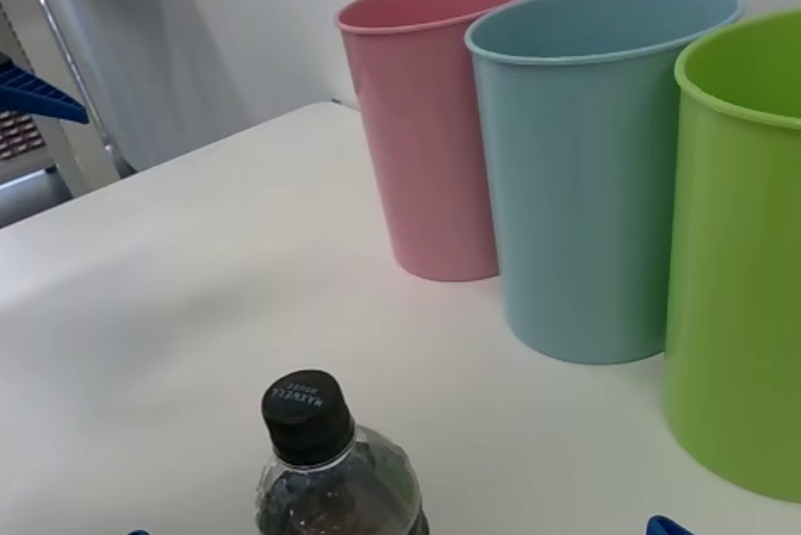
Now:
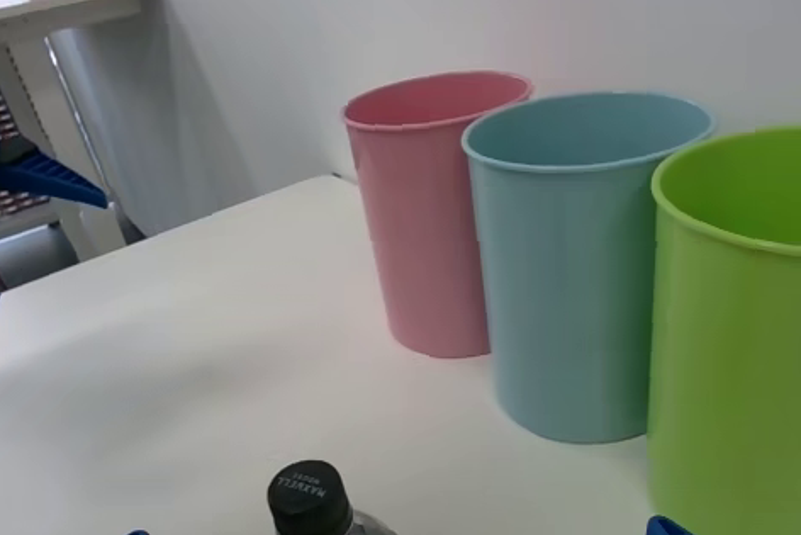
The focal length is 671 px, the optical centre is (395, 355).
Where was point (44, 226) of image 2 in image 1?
[41, 171]
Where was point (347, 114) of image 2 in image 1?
[341, 19]
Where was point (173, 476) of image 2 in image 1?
[175, 407]
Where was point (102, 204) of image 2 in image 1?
[82, 121]
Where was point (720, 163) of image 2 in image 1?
[749, 49]
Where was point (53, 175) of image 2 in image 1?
[30, 90]
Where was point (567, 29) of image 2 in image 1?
out of view
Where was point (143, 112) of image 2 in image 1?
[133, 45]
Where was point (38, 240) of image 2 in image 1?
[35, 185]
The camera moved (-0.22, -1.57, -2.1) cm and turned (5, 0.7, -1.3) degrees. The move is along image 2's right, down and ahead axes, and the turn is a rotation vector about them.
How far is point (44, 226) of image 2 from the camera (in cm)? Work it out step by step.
In image 1: (41, 171)
Lens distortion: small
Without the rotation = (41, 171) rotated by (-5, -0.7, 1.3) degrees = (41, 224)
Parallax in x = 41 - 44 = -3 px, too small to triangulate
Depth by eye ≈ 347.5 cm
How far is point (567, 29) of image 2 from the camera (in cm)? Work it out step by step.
In image 1: out of view, so can't triangulate
Depth by eye ≈ 61.0 cm
